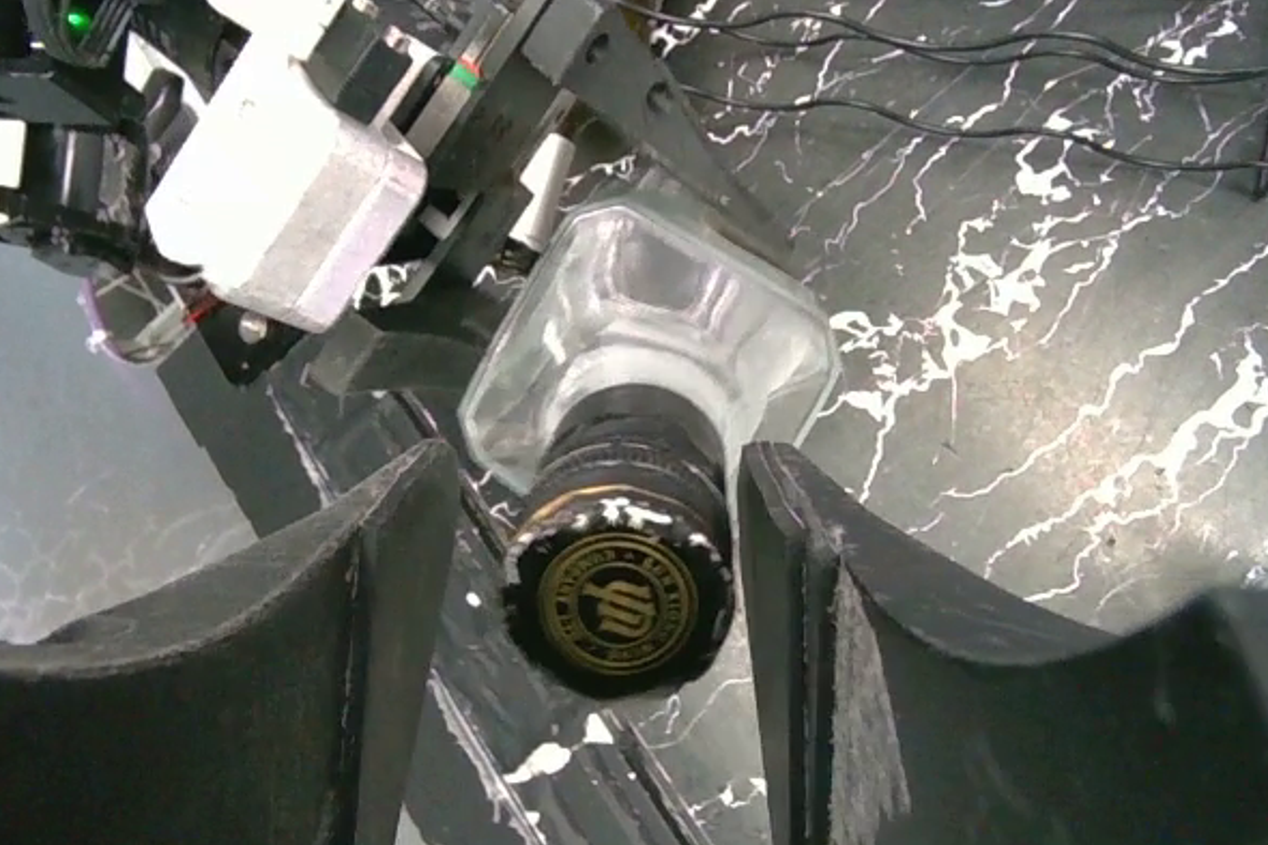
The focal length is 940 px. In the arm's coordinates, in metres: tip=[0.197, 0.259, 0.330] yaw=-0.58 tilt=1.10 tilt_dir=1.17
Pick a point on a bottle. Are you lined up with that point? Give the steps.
Bottle: at (663, 351)
Spot straight below the gripper: (599, 459)
Error right in the picture ~ 0.003 m
Error up in the picture ~ 0.022 m
Picture right, in the arm's axes = (cos(yaw), sin(yaw)) = (cos(-0.58), sin(-0.58)) = (0.836, -0.548)
Picture up, in the arm's axes = (-sin(yaw), cos(yaw)) = (0.548, 0.836)
Move = error right * picture right + error up * picture up = 0.003 * (0.836, -0.548) + 0.022 * (0.548, 0.836) = (0.015, 0.017) m
New position = tip + move = (0.197, 0.259) + (0.015, 0.017) = (0.212, 0.276) m
Distance to move = sqrt(0.015**2 + 0.017**2) = 0.023 m
Lined up (within 0.02 m)? 0.023 >= 0.02, so no
